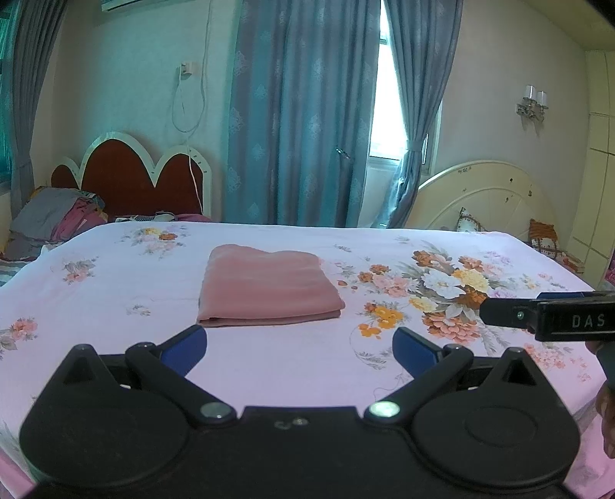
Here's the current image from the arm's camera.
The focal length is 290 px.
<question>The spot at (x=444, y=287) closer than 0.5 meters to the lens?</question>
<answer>no</answer>
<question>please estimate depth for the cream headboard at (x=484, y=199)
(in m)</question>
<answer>1.76 meters</answer>
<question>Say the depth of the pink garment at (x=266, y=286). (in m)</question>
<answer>0.49 meters</answer>
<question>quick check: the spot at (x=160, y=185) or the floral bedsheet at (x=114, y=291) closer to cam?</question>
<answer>the floral bedsheet at (x=114, y=291)</answer>
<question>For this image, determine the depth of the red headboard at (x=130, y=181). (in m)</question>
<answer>1.57 meters</answer>
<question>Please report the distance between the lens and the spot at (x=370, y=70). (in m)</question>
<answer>1.36 meters</answer>
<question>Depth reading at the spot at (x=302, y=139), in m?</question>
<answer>1.57 meters</answer>
